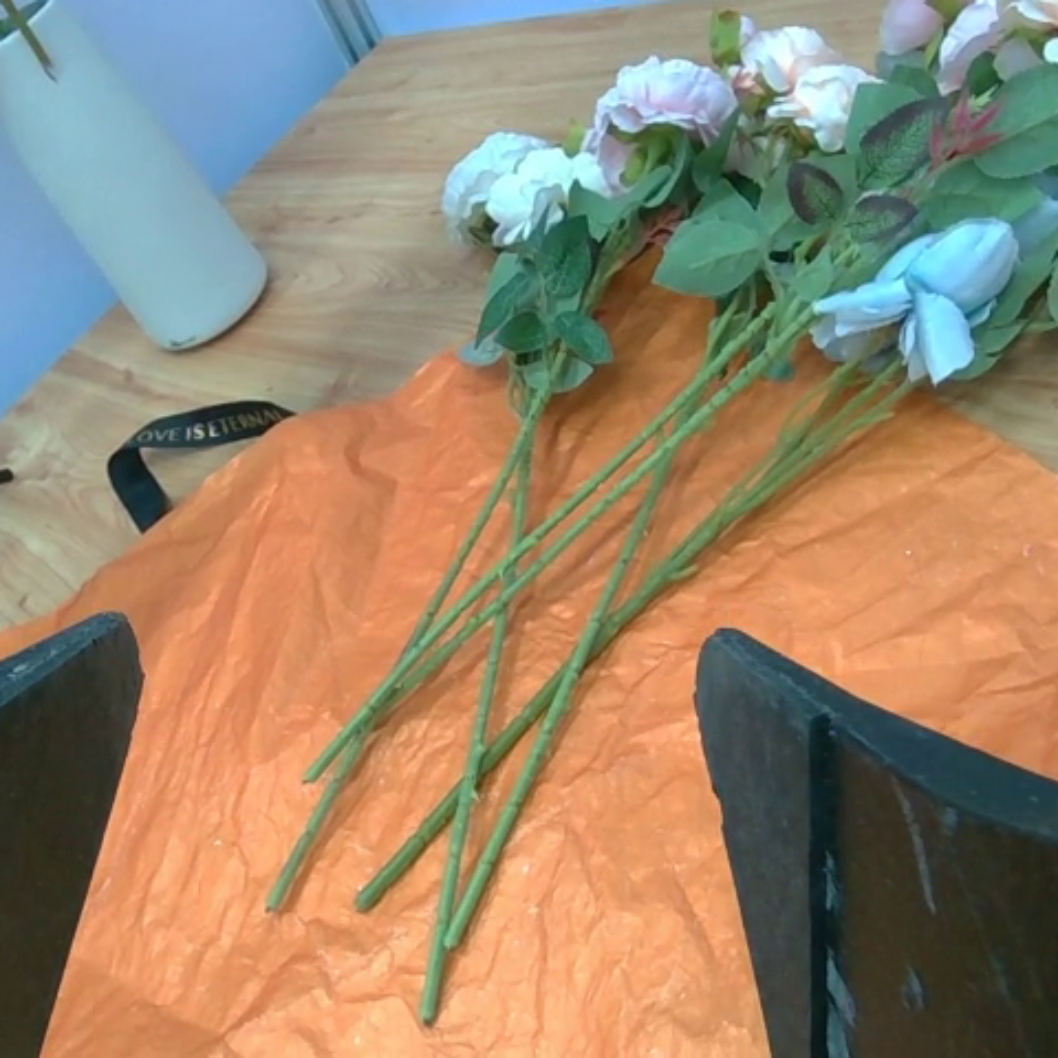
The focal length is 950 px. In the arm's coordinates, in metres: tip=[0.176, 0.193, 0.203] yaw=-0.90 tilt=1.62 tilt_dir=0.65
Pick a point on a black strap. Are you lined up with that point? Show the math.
Black strap: pixel (223, 424)
Spot straight below the gripper: (692, 982)
Offset right in the picture: about -0.226 m
Offset up in the picture: about 0.343 m
Picture right, in the arm's axes = (cos(yaw), sin(yaw)) = (cos(-0.90), sin(-0.90)) = (0.622, -0.783)
Picture up, in the arm's axes = (-sin(yaw), cos(yaw)) = (0.783, 0.622)
Move = offset right * picture right + offset up * picture up = -0.226 * (0.622, -0.783) + 0.343 * (0.783, 0.622) = (0.128, 0.390) m
Target = tip + move = (0.176, 0.193) + (0.128, 0.390) = (0.304, 0.583) m
Length of the move = sqrt(0.128^2 + 0.390^2) = 0.410 m
Lined up (within 0.02 m)? 0.410 >= 0.02, so no
